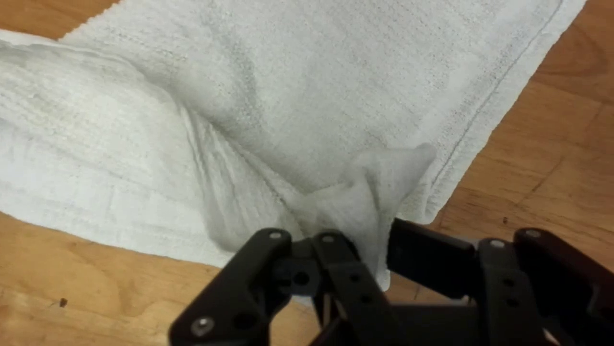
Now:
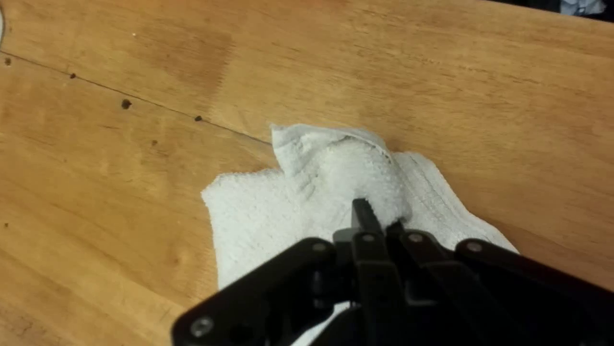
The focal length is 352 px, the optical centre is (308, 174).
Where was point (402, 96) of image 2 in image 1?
out of view
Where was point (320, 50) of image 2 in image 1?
out of view
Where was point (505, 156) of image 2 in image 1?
out of view
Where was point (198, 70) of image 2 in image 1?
out of view
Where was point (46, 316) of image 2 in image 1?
out of view
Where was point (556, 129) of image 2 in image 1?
out of view
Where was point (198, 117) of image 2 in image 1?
out of view
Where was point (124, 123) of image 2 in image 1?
out of view
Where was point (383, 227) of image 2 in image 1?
on the gripper
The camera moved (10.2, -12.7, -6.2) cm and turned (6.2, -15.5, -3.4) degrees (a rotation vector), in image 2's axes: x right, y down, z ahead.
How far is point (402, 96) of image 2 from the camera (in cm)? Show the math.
In image 1: out of view, so can't triangulate
Depth ≈ 25.3 cm
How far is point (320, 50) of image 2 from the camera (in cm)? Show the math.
In image 1: out of view, so can't triangulate
Depth ≈ 27.2 cm
